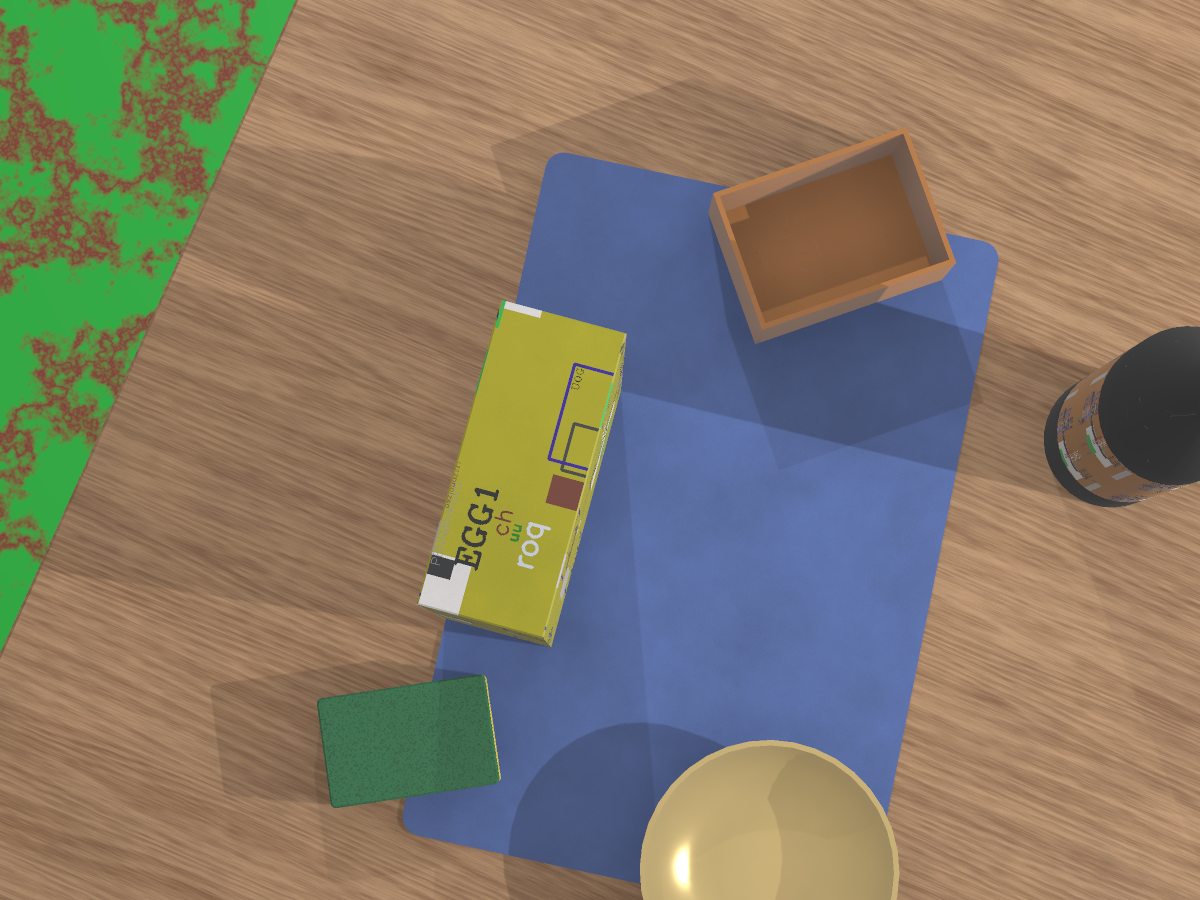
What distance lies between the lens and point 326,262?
4.594ft

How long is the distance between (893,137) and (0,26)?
3.388ft

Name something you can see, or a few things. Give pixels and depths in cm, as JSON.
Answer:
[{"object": "sponge", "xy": [408, 741], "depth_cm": 134.7}]

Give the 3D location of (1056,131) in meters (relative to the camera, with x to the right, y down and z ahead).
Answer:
(0.263, -0.183, 1.409)

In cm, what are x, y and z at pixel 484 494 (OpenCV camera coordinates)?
(-5.5, 2.1, 115.9)

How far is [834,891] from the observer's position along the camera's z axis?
4.461 feet

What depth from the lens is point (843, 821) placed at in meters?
1.358

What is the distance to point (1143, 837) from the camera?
1.370 meters

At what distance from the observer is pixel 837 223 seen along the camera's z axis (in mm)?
1399

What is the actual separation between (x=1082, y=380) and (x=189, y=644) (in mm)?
518

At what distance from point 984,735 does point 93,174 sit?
3.434 feet

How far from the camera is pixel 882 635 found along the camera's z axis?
1379 millimetres

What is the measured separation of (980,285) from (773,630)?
230 mm

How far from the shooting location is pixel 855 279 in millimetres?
1396

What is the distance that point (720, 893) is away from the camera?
53.57 inches
